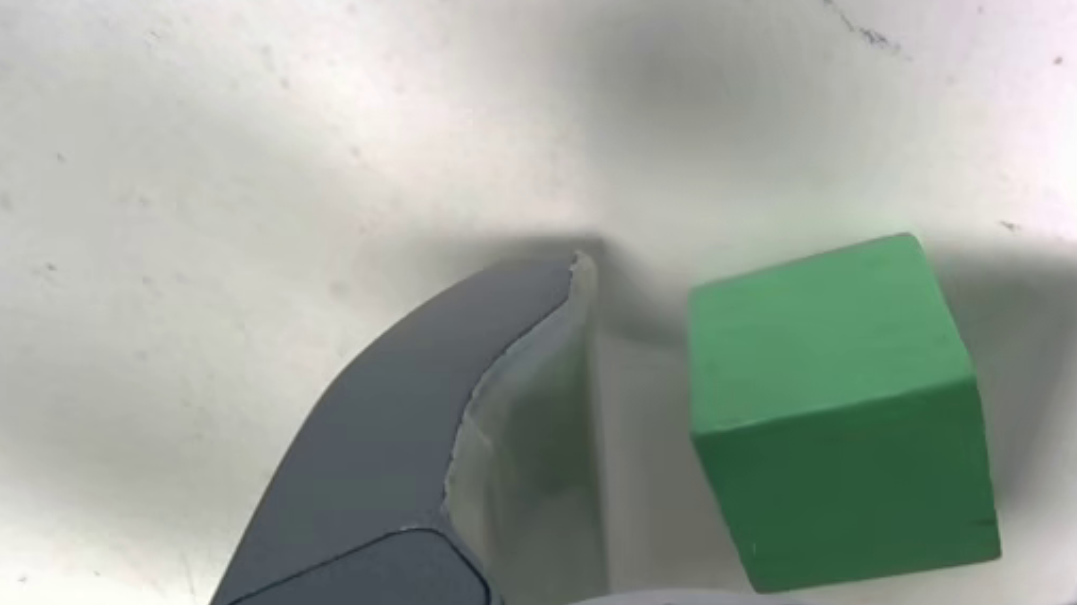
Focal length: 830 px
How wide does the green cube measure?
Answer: 3.8 centimeters
